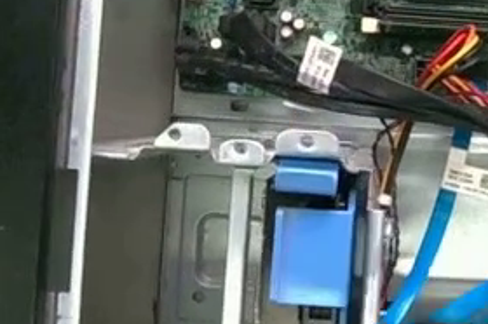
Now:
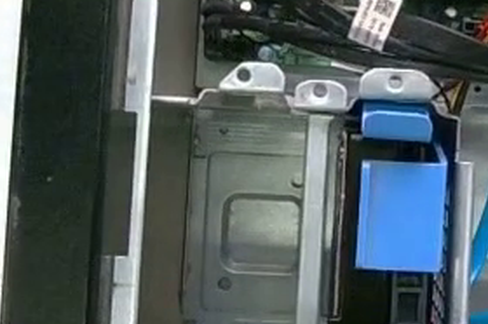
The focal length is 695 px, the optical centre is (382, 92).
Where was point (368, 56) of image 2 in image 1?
[316, 98]
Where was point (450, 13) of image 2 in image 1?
[406, 50]
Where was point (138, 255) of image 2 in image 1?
[79, 291]
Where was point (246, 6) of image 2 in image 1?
[216, 43]
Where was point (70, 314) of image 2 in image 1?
out of view
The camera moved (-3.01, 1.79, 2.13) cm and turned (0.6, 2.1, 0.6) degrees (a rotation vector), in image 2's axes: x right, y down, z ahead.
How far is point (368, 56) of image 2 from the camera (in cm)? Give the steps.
Same point in image 1: (316, 98)
Lens distortion: small
With the camera's turn undone = (316, 98) rotated by (-0.6, -2.1, -0.6) degrees = (290, 106)
Disparity in x = 290 - 368 = -78 px
Pixels from centre = 290 - 382 = -92 px
Depth = (focal length * move right - pixels from centre * move ahead) / disparity = (695 * (-3.01) - (-92) * 2.13) / (-78) = (-2091.95 - (-195.96)) / (-78) = -1895.99 / (-78) = 24.3 cm
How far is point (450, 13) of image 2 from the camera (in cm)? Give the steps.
Same point in image 1: (406, 50)
Lens distortion: small
With the camera's turn undone = (406, 50) rotated by (-0.6, -2.1, -0.6) degrees = (380, 57)
Disparity in x = 380 - 450 = -70 px
Pixels from centre = 380 - 382 = -2 px
Depth = (focal length * move right - pixels from centre * move ahead) / disparity = (695 * (-3.01) - (-2) * 2.13) / (-70) = (-2091.95 - (-4.26)) / (-70) = -2087.69 / (-70) = 29.8 cm
